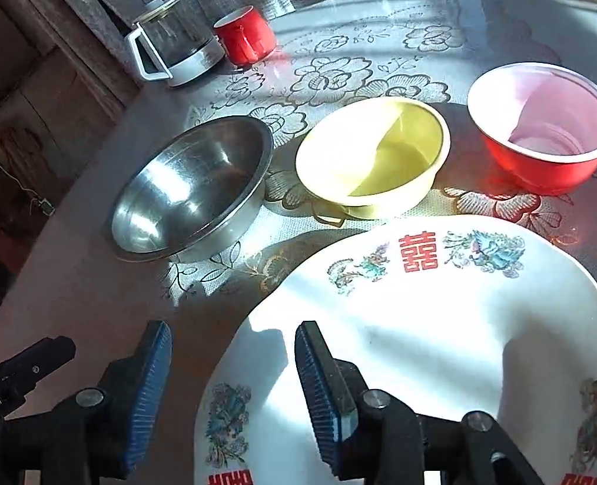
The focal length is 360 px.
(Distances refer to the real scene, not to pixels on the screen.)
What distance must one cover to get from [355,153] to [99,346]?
288 mm

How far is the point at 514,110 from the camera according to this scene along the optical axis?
0.797 ft

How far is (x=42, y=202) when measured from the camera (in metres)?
1.585

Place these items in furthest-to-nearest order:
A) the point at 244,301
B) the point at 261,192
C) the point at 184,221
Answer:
the point at 184,221 → the point at 261,192 → the point at 244,301

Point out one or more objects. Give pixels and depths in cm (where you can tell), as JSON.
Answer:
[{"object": "yellow bowl", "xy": [375, 156], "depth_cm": 30.1}, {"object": "glass kettle", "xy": [175, 45]}, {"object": "steel bowl", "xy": [189, 189], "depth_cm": 36.9}, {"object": "red bowl", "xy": [546, 127]}, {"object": "white patterned plate", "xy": [416, 380], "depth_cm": 16.3}, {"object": "red mug", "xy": [245, 36], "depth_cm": 52.0}]

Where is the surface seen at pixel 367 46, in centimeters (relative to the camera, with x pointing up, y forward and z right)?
(26.8, 44.8, 10.6)

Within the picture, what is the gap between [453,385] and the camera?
0.501 ft

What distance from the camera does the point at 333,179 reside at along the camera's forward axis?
0.286 meters

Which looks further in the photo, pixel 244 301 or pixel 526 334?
pixel 244 301

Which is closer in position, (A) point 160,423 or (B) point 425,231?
(B) point 425,231

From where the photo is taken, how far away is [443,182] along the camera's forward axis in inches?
10.24

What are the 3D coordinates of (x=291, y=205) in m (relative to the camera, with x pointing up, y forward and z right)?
(0.031, 0.308, -0.006)

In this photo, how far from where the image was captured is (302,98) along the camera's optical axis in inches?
16.55

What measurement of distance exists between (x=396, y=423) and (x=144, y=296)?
0.285 metres

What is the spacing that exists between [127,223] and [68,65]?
51.66 inches

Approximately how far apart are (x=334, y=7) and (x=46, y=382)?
778 millimetres

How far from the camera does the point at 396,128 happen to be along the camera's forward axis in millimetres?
287

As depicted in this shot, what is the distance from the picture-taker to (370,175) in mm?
291
